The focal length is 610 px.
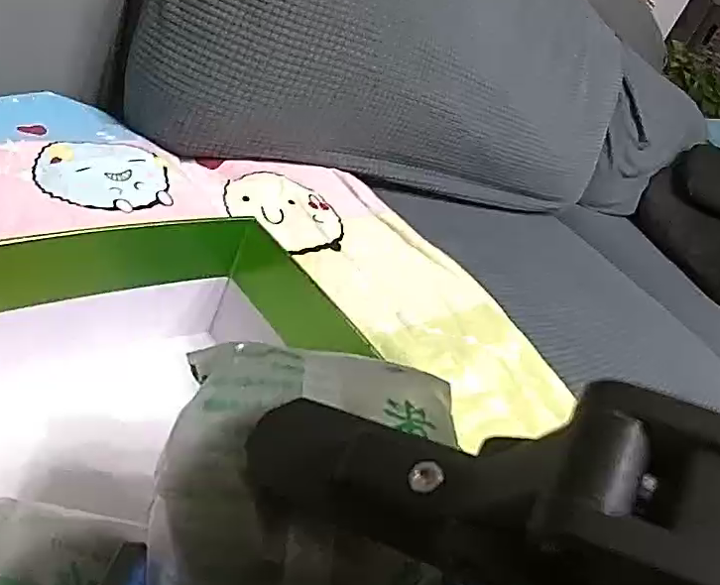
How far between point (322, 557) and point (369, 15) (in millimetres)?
465

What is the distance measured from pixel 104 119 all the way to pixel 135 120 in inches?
1.12

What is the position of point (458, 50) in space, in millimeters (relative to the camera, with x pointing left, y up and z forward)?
(-98, 238, 555)

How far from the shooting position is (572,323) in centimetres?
58.9

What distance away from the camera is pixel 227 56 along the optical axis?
1.465 feet

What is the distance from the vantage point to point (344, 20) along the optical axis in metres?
0.462

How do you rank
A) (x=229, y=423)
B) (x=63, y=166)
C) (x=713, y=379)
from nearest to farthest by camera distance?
(x=229, y=423) < (x=63, y=166) < (x=713, y=379)

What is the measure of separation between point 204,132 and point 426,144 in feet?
0.731

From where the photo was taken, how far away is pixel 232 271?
0.279 m

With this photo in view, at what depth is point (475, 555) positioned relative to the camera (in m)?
0.074

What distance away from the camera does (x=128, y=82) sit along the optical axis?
0.482 metres

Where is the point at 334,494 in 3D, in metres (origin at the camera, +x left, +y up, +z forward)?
(0.004, -0.031, 0.090)

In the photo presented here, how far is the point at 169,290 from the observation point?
26.1 cm

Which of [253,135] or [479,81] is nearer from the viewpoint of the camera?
[253,135]

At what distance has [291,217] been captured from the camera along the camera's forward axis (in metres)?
0.468

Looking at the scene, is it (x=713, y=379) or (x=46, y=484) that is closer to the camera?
(x=46, y=484)

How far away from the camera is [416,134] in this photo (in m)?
0.576

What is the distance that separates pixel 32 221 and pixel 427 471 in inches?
12.79

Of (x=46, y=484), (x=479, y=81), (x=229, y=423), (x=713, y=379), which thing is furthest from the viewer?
(x=713, y=379)

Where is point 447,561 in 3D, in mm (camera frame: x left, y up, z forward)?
(-13, -37, 79)

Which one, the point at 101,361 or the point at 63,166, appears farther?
the point at 63,166

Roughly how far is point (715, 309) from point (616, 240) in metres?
0.271

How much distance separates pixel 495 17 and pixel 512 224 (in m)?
0.261
